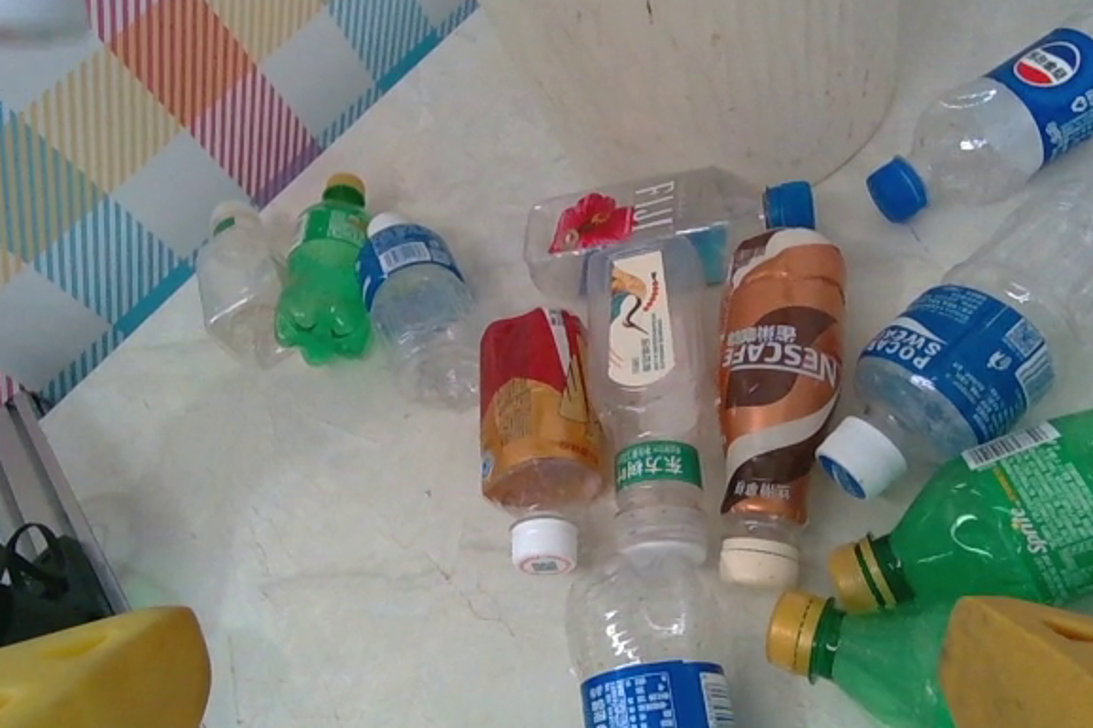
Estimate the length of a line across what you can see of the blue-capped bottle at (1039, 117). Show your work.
True span: about 5.2 cm
Edges: (1007, 61), (1060, 153)
Apparent span = sqrt((1060 - 1007)^2 + (153 - 61)^2) = 106 px
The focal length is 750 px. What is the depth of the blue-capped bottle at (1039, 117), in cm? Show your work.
Distance from the camera = focal length * true span / apparent span = 750 * 5.2 / 106 = 36.8 cm
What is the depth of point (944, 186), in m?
0.39
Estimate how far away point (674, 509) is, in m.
0.32
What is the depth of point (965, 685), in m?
0.09
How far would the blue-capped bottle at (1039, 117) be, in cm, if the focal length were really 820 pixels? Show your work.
Distance from the camera = focal length * true span / apparent span = 820 * 5.2 / 106 = 40.2 cm
